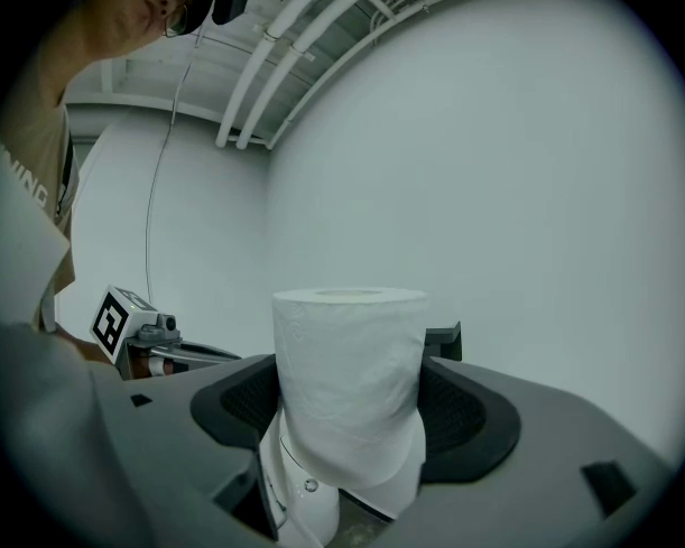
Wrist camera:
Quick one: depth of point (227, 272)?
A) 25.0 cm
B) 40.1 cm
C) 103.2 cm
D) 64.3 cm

C) 103.2 cm

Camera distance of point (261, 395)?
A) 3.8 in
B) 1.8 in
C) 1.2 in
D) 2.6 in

D) 2.6 in

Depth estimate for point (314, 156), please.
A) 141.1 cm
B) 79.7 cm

B) 79.7 cm

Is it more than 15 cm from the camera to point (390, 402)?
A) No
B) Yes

A) No

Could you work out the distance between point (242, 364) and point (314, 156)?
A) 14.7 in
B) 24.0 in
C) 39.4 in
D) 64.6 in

C) 39.4 in

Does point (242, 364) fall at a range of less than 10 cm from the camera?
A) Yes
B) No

A) Yes

